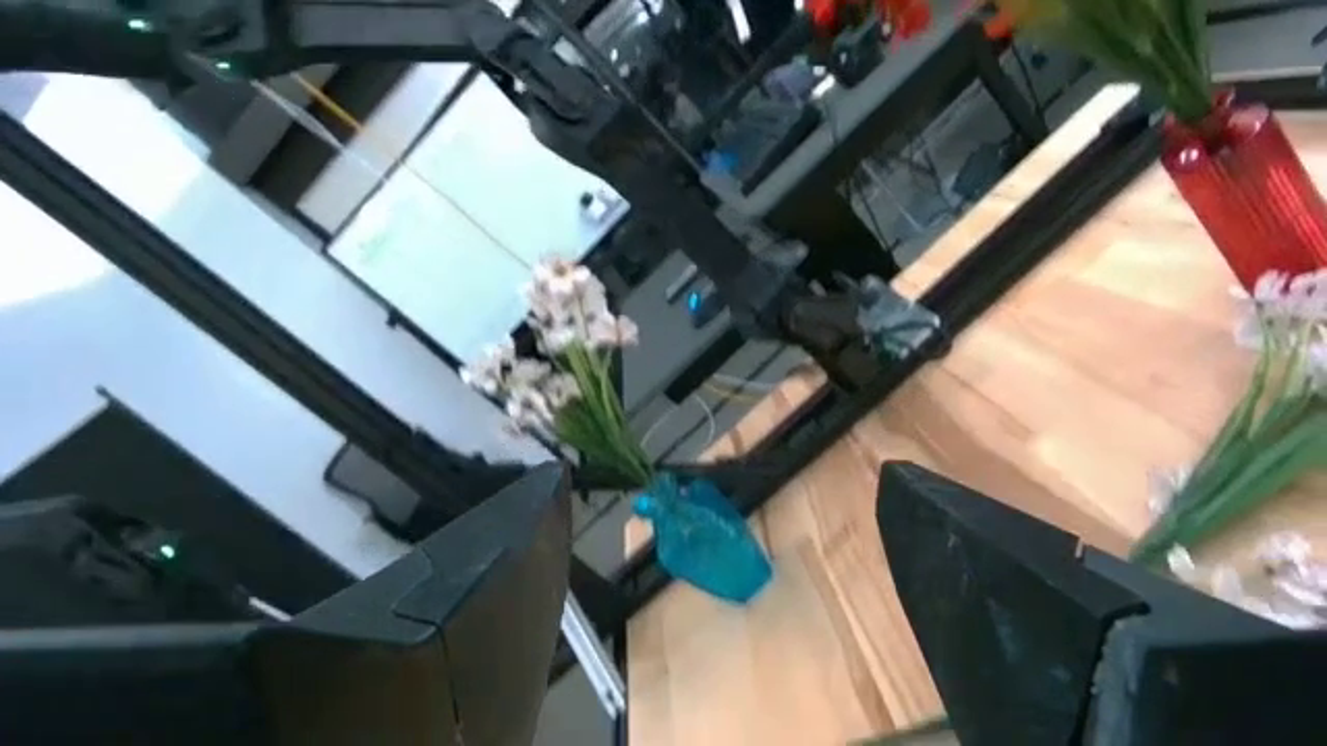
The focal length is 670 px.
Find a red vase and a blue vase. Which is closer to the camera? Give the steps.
Red vase: pixel (1232, 164), depth ≈ 36.7 cm
Blue vase: pixel (712, 556), depth ≈ 57.7 cm
Depths: 36.7 < 57.7
Closer to the camera: red vase
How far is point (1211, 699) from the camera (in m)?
0.049
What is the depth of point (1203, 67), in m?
0.356
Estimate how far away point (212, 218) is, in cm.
307.0
